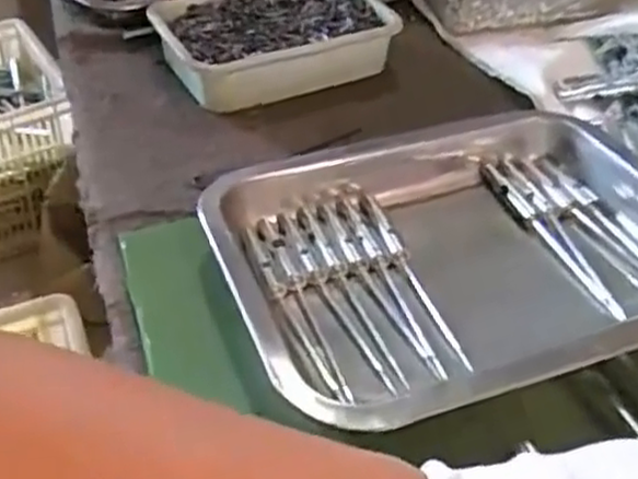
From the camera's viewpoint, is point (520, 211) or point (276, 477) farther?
point (520, 211)

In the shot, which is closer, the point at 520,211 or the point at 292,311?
the point at 292,311

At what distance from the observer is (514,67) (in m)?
0.610

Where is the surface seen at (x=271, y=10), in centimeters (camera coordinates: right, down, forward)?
(-3.8, -18.4, 61.5)

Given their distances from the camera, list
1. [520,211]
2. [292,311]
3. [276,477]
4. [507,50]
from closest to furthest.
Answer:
1. [276,477]
2. [292,311]
3. [520,211]
4. [507,50]

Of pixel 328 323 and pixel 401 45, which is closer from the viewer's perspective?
pixel 328 323

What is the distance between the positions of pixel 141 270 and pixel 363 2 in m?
0.300

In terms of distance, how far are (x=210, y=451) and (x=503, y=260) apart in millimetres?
224

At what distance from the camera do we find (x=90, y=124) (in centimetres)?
58.0

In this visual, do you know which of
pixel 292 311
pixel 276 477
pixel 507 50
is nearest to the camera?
pixel 276 477

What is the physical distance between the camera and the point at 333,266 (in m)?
0.438

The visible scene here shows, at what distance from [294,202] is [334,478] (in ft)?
0.708

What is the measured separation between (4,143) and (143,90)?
63.3cm

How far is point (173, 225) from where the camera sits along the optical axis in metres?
0.466

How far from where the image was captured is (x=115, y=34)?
63.3cm

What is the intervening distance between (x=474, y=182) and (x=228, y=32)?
0.735 ft

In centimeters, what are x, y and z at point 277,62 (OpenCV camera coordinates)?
(-3.0, -12.8, 55.8)

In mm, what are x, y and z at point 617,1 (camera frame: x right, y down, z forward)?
(249, -199, 651)

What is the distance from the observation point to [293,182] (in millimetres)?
475

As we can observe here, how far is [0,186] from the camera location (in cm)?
116.3

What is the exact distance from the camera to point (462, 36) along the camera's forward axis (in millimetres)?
675

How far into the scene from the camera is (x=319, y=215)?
1.525 feet

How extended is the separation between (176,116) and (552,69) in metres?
0.284
